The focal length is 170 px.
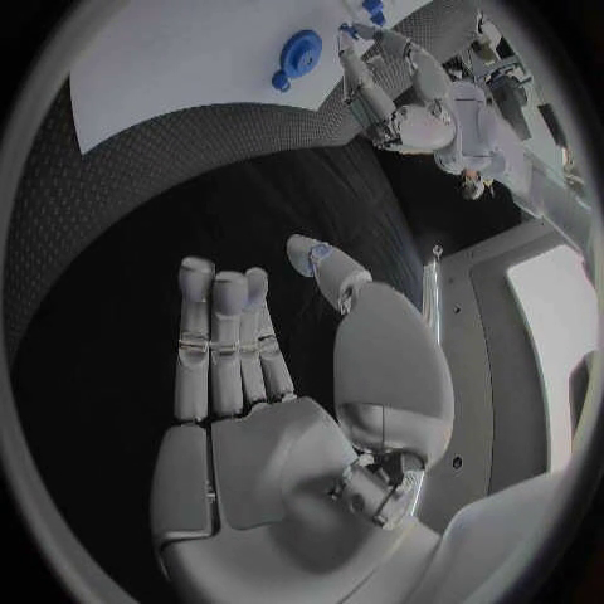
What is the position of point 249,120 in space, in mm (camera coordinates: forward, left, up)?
(197, 75, 225)

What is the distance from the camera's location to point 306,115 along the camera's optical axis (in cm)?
27.2

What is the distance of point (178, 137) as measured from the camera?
13.5cm

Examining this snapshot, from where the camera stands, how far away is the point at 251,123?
0.207 m

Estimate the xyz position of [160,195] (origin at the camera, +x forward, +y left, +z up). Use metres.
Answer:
(0.186, 0.209, 0.128)

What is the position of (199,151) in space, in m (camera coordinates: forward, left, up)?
(0.182, 0.142, 0.173)

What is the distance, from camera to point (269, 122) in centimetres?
23.3

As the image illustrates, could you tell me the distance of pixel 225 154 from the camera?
9.02 inches

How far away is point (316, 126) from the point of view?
33.9 cm

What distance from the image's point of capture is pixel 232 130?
0.192m

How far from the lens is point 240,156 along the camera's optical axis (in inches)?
10.46

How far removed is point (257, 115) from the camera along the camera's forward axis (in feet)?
0.650
